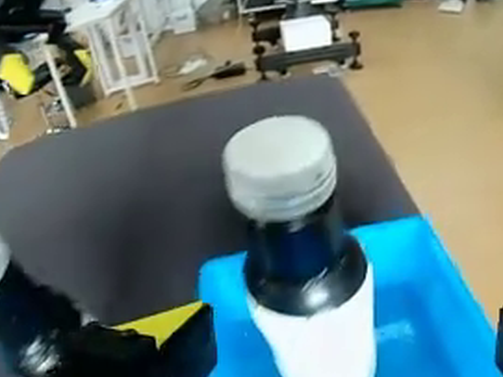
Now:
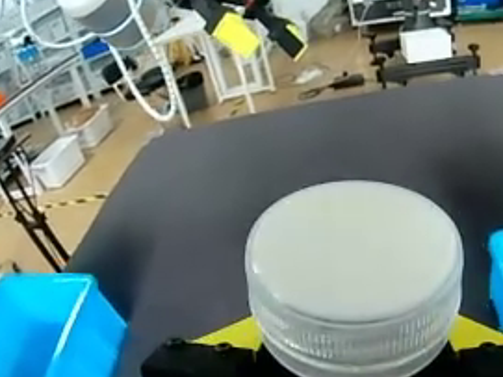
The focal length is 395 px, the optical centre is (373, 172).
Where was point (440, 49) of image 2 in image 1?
[319, 37]
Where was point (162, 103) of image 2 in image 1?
[50, 99]
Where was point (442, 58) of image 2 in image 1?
[321, 46]
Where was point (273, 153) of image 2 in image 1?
[93, 166]
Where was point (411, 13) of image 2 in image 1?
[291, 1]
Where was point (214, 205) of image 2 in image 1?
[39, 221]
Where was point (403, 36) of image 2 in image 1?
[283, 24]
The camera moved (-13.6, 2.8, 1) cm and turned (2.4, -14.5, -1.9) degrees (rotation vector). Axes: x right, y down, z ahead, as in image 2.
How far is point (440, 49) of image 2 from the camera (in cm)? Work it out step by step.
Same point in image 1: (319, 37)
Lens distortion: too large to triangulate
Depth by eye ≈ 239.7 cm
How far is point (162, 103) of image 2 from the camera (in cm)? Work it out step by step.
Same point in image 1: (50, 99)
Lens distortion: too large to triangulate
Depth by eye ≈ 262.4 cm
